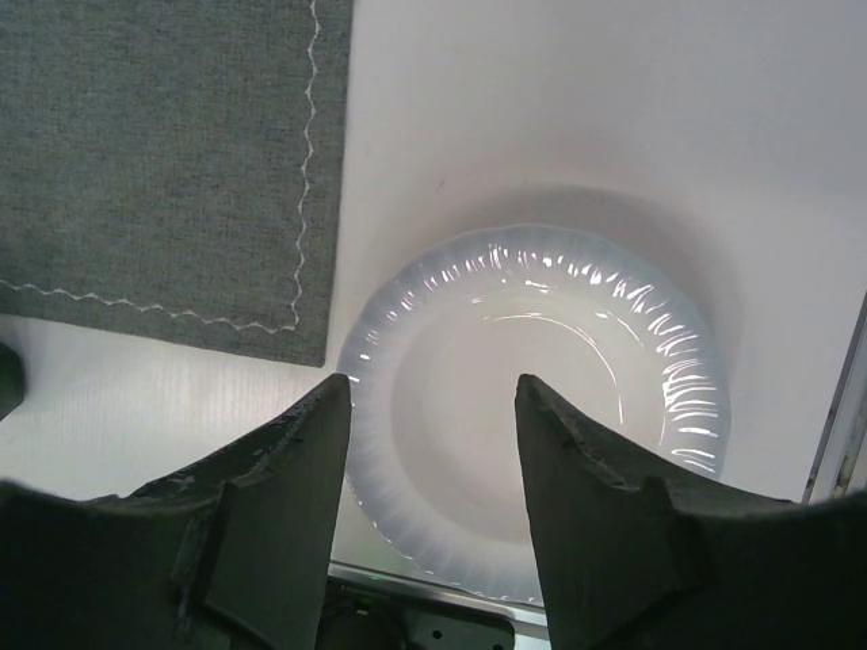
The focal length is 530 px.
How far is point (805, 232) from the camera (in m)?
0.282
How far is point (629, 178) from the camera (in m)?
0.289
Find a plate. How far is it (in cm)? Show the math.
Pixel: (558, 305)
Endpoints: (364, 511), (676, 289)
Size in the image = sqrt((676 - 364)**2 + (511 - 289)**2) = 383 px
Actual size ~ 20.6 cm
Distance = focal length * actual size / size in the image = 530 * 20.6 / 383 = 28.5 cm
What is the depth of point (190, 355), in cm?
34.0
